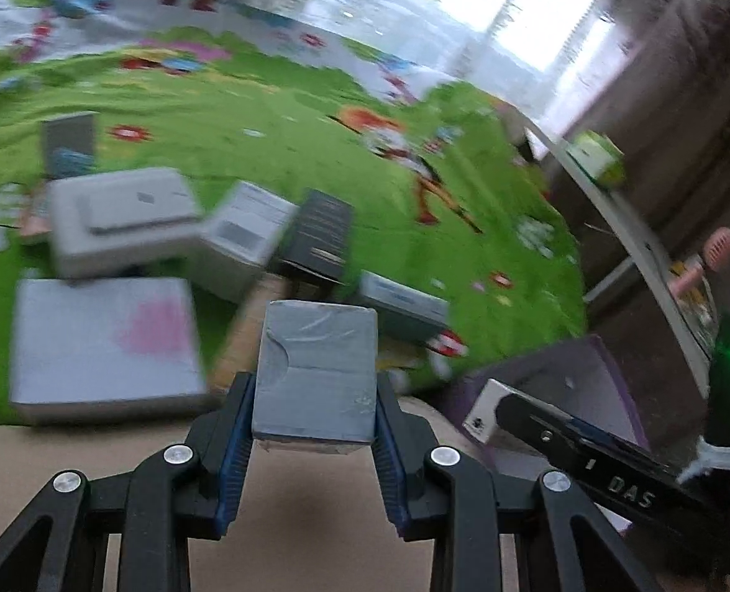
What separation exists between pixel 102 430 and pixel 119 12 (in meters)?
0.589

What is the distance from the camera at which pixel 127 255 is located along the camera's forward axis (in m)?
0.163

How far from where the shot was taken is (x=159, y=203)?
0.180 m

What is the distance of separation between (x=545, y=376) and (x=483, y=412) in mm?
320

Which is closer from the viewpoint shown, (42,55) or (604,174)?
(42,55)

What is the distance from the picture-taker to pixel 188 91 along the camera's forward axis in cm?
35.7

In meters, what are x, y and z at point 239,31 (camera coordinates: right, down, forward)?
(-0.185, -0.424, 0.483)

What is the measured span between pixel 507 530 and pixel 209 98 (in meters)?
0.453

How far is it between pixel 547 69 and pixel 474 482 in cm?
97.3

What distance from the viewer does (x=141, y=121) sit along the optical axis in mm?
289

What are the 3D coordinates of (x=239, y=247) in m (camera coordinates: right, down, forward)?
(-0.069, -0.027, 0.204)

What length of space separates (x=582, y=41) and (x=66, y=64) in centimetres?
101.6

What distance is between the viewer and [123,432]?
13.2 cm

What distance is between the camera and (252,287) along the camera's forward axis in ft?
0.700

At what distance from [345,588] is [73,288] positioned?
0.193 meters

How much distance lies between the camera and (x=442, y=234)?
0.400 m

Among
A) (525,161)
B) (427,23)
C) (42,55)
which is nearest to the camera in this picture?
(42,55)

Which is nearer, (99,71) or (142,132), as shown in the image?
(142,132)

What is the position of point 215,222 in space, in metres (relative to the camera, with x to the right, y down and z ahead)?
(-0.085, -0.042, 0.206)

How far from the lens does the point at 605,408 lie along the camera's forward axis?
43.7cm

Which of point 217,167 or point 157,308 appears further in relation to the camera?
point 217,167

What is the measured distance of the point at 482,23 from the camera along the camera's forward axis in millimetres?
637

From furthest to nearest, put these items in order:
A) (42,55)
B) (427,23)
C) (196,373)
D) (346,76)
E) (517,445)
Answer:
(427,23) → (346,76) → (42,55) → (517,445) → (196,373)
